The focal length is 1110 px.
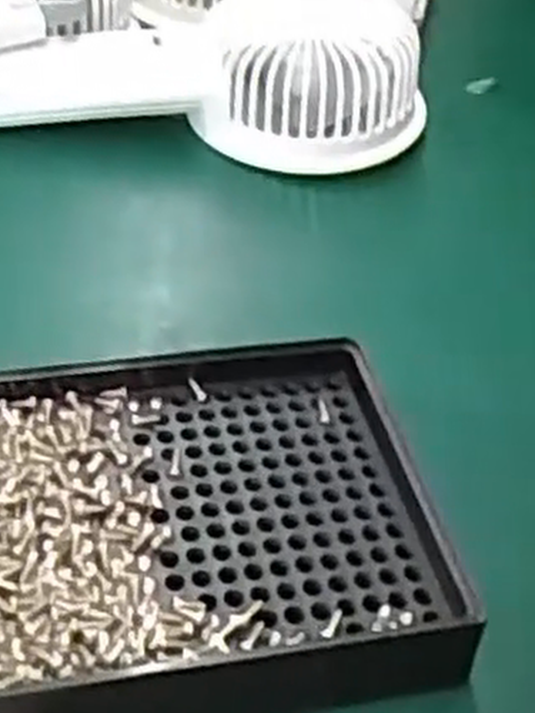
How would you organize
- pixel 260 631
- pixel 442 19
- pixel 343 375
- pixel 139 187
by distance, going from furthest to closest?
1. pixel 442 19
2. pixel 139 187
3. pixel 343 375
4. pixel 260 631

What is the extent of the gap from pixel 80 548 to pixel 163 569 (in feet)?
0.063

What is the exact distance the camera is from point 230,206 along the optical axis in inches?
15.28

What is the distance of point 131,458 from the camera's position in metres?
0.276

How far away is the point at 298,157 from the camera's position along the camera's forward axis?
39.4 centimetres

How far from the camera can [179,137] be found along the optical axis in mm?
405

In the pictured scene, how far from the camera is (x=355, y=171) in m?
0.400

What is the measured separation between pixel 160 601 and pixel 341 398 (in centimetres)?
8.1

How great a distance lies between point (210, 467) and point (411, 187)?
17.1 centimetres

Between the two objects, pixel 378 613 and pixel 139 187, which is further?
pixel 139 187

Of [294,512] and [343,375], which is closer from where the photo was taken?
[294,512]

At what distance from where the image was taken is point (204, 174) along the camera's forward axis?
39.7 cm

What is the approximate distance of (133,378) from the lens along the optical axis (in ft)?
0.960

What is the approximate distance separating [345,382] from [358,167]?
0.395ft

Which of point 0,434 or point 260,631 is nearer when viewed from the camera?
point 260,631

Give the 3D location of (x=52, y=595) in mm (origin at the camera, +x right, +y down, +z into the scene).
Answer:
(-46, 51, 242)

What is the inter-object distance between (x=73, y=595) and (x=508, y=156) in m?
0.260

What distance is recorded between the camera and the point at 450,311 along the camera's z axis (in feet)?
1.207

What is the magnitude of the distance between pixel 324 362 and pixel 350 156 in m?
0.116

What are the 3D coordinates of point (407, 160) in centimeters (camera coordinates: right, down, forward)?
(5.2, -7.3, 41.3)

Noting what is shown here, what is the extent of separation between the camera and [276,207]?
39.2 centimetres

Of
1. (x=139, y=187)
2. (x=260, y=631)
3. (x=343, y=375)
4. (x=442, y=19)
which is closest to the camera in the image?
(x=260, y=631)

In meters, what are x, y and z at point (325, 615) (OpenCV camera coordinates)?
(0.013, 0.056, 0.252)
